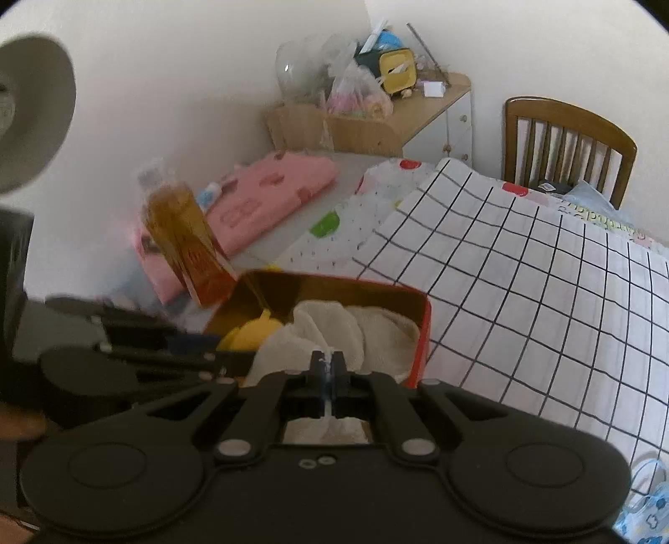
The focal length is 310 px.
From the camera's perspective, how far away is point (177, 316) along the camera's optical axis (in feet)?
1.243

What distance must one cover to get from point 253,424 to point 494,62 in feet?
3.729

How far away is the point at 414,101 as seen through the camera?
70.2 cm

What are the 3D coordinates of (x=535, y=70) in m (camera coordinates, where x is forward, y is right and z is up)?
(0.634, 0.648, 0.678)

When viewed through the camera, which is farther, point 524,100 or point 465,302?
point 524,100

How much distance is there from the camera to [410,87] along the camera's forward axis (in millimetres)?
771

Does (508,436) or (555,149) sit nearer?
(508,436)

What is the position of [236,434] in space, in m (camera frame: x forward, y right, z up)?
(0.060, -0.020, -0.032)

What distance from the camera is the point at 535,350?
0.240 meters

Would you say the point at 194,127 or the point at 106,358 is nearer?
the point at 106,358

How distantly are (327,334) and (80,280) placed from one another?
1.798ft

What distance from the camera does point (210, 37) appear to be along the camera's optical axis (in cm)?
47.9

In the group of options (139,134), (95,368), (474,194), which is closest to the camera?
(95,368)

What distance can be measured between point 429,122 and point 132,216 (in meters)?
0.668

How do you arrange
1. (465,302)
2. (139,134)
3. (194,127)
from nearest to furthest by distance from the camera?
1. (465,302)
2. (139,134)
3. (194,127)

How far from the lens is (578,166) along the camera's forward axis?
2.267ft

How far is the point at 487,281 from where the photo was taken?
0.306 m

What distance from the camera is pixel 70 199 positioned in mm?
405

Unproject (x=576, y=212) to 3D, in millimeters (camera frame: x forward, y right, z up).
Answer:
(343, 365, 108)

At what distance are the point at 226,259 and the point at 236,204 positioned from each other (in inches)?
7.59

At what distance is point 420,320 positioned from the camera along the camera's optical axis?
0.244 meters

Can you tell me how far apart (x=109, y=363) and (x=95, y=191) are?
0.517 m

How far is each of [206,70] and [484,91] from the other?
2.852 feet
